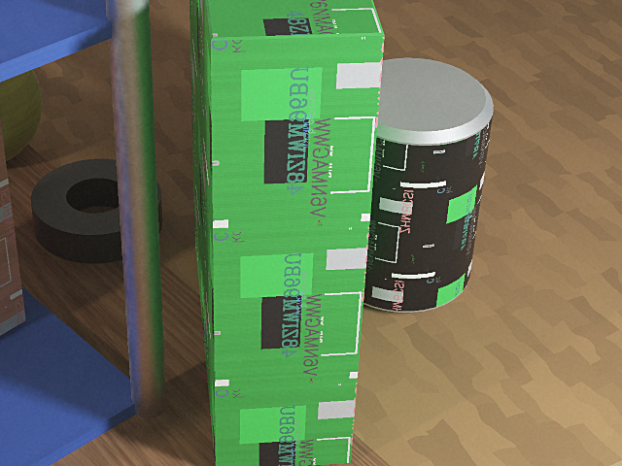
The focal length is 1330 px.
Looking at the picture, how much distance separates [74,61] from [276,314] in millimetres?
381

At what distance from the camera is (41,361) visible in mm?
627

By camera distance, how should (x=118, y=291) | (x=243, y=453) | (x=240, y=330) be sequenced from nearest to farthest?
1. (x=240, y=330)
2. (x=243, y=453)
3. (x=118, y=291)

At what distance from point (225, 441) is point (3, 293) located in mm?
135

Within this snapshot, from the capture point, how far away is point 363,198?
1.649 feet

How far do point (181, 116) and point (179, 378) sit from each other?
0.228 metres

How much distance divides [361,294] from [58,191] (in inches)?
9.58

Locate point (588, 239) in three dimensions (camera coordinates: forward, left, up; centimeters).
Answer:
(72.9, -15.2, -0.3)

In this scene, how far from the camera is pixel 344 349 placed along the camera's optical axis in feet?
1.801

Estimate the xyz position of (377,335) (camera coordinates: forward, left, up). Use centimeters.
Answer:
(66.1, -3.3, -5.1)

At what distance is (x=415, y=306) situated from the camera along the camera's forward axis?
2.189 feet

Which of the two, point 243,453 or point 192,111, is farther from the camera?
point 192,111

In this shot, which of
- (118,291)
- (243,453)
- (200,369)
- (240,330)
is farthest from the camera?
(118,291)

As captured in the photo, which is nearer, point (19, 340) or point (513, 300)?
point (19, 340)

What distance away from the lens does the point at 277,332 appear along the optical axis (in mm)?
539

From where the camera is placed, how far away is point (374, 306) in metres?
0.670

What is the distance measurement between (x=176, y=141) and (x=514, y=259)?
21.5 centimetres

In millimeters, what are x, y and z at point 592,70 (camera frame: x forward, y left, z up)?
(873, -184, 106)

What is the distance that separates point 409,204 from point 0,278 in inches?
7.64

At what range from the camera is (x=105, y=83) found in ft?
2.749

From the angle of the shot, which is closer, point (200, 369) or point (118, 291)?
point (200, 369)

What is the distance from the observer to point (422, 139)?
60.7cm

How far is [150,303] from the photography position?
56.9 centimetres
